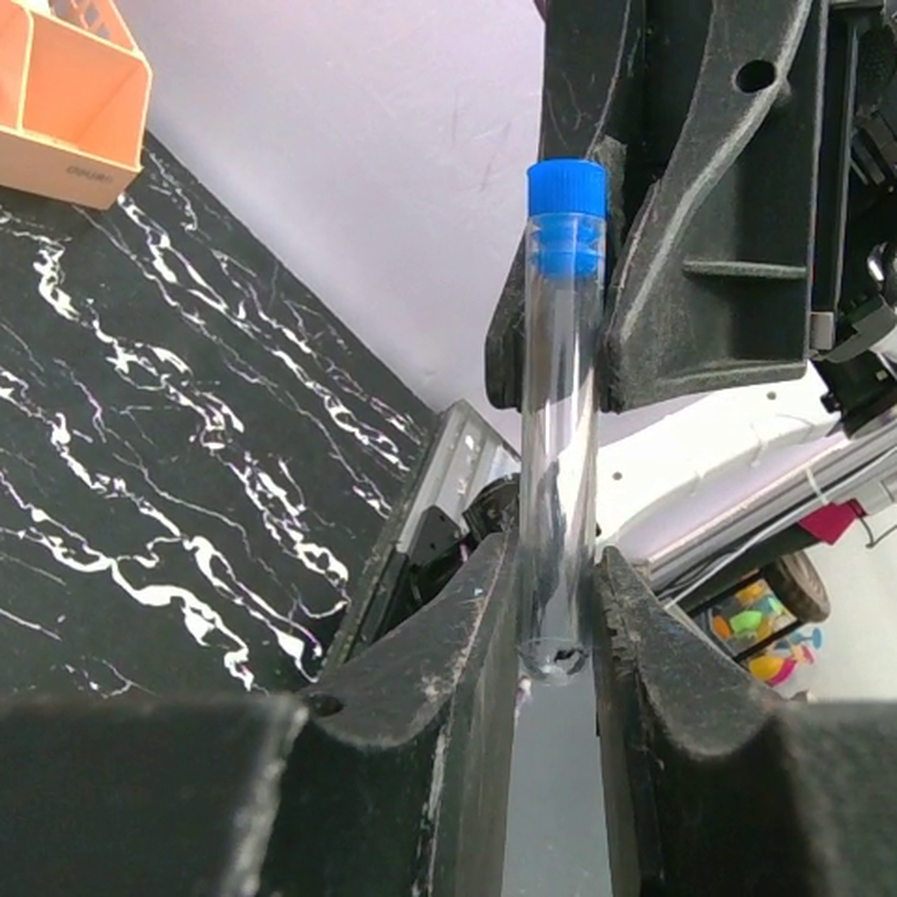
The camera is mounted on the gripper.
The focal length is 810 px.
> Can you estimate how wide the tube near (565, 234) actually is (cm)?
Something like 1 cm.
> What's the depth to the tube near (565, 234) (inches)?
The camera is 5 in from the tube near (565, 234).
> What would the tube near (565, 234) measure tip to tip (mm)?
I'd guess 82 mm.
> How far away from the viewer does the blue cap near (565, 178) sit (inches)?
5 in.
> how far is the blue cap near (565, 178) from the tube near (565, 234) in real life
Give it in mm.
Around 8 mm.
